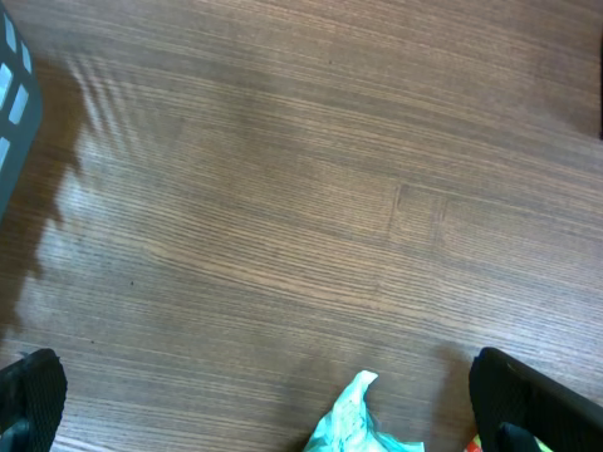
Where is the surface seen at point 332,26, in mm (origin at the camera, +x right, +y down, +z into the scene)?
(22, -150, 308)

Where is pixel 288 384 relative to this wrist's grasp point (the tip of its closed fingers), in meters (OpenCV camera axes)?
(-0.001, 0.074, 0.182)

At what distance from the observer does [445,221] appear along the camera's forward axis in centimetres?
31.0

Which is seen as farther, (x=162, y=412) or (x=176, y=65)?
(x=176, y=65)

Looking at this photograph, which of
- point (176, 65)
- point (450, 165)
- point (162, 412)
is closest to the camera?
point (162, 412)

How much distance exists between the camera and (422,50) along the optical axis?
1.053 feet

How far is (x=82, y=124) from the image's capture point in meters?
0.266

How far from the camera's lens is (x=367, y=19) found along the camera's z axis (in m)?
0.315

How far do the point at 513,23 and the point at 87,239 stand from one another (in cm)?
36.4

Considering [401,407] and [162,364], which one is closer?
[162,364]

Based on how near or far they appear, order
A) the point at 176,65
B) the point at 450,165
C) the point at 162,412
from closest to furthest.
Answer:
the point at 162,412 < the point at 176,65 < the point at 450,165

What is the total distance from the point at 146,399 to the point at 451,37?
0.347 metres

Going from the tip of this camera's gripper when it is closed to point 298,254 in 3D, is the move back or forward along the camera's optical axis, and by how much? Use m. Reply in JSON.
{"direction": "forward", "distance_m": 0.192}

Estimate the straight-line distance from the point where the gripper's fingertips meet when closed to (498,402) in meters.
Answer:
0.050

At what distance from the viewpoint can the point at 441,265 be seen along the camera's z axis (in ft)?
1.004

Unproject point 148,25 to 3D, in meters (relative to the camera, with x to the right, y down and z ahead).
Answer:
(-0.109, -0.143, 0.282)

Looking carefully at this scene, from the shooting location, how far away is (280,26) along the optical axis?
0.987 feet

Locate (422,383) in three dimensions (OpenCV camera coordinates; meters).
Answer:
(0.085, 0.112, 0.295)

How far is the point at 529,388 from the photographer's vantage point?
0.253 ft

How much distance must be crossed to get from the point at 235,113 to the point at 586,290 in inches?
11.69

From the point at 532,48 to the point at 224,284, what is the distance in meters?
0.306

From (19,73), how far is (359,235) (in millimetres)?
230

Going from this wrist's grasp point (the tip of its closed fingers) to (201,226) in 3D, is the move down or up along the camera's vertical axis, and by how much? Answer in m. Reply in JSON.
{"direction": "up", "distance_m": 0.034}

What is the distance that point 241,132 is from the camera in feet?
0.943

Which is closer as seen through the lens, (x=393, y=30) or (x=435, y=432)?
(x=435, y=432)

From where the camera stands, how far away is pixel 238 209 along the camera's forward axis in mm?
281

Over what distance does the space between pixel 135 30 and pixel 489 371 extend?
30.0cm
